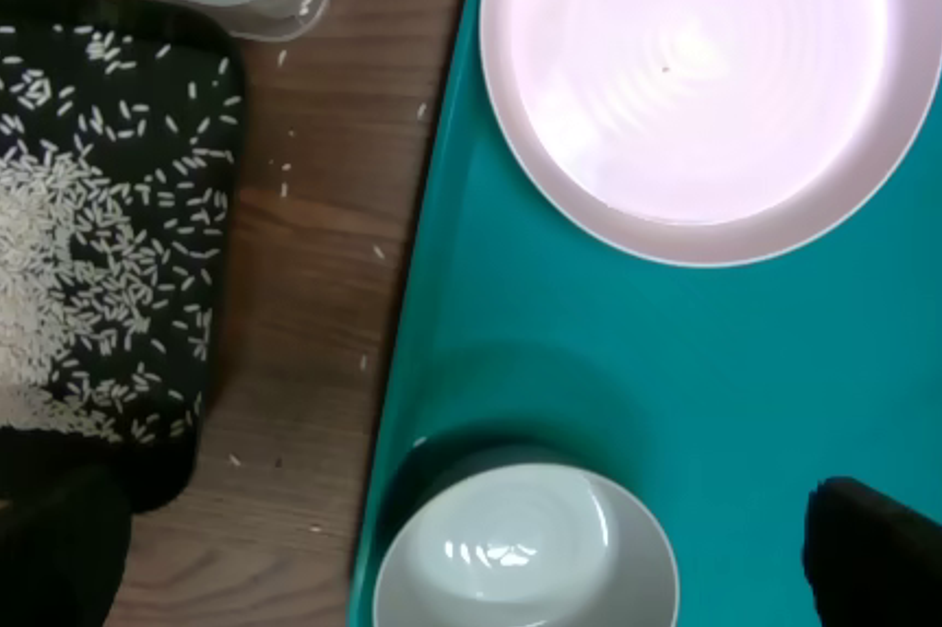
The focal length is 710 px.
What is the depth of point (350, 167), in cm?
29.2
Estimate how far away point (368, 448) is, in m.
0.310
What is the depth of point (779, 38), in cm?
29.3
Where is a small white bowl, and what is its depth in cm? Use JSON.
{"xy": [527, 555], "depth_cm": 32.1}
